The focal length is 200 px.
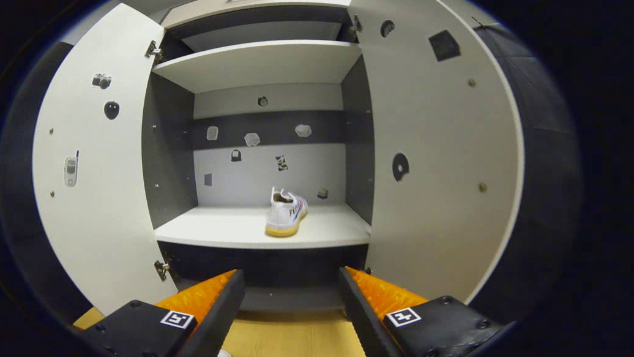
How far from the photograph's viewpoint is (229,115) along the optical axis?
536 mm

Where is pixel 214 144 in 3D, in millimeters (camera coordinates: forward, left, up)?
(541, 316, 123)

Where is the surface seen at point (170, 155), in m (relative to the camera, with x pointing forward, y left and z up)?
(0.400, 0.377, 0.073)

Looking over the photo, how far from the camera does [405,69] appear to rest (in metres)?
0.196

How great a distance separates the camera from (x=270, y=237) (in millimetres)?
340

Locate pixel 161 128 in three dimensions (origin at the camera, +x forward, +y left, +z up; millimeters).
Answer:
(350, 374, 146)

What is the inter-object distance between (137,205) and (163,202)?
0.106 m

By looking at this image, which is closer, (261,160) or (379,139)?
(379,139)

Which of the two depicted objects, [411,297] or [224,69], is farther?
[224,69]

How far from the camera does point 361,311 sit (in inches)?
3.23

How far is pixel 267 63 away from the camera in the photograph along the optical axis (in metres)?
0.405

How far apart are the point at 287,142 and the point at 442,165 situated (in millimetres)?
468

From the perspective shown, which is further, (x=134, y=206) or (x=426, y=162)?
(x=134, y=206)

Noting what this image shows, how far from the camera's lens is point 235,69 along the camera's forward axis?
408 millimetres

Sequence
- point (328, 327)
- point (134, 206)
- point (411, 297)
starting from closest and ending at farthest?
1. point (411, 297)
2. point (134, 206)
3. point (328, 327)

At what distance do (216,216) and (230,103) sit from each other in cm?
39.5

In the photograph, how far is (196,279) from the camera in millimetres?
395

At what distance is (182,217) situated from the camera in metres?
0.415

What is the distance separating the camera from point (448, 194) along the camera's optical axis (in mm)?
160

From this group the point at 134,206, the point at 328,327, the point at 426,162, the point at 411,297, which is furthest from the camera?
the point at 328,327

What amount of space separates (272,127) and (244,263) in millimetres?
483

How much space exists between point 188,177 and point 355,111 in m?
0.521

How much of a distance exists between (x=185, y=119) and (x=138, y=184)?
0.306 metres
